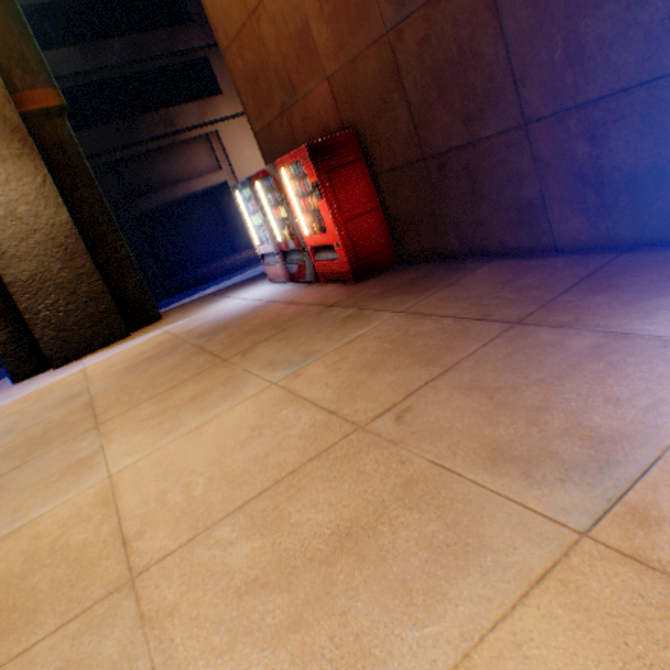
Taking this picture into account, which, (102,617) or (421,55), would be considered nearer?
(102,617)

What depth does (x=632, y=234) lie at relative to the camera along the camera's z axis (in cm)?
428

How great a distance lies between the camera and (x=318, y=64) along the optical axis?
6.81m

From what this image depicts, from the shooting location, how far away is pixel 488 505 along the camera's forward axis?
2106 millimetres

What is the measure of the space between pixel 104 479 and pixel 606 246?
4811 millimetres

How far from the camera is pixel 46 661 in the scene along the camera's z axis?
2.21 m

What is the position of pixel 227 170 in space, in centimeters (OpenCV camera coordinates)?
(-495, -757, 2199)

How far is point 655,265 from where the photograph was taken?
379cm

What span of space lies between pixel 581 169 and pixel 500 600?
400cm

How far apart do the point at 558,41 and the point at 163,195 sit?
64.0 ft

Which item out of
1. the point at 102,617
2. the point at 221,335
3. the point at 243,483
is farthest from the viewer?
the point at 221,335

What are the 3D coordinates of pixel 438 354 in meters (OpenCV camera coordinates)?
(0.79, 0.14, 3.71)

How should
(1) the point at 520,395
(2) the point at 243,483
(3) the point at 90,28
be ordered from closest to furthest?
(1) the point at 520,395
(2) the point at 243,483
(3) the point at 90,28

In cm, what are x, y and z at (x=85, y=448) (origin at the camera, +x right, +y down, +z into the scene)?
(-233, 105, 461)

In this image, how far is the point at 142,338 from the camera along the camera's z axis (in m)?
9.29

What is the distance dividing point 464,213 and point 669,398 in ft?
12.9

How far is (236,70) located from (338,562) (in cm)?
917

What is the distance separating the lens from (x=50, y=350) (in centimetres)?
931

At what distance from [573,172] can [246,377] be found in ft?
12.0

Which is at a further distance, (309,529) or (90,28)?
(90,28)

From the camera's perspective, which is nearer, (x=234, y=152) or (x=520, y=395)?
(x=520, y=395)

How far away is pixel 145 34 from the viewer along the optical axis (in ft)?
64.1

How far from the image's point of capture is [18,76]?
885 cm
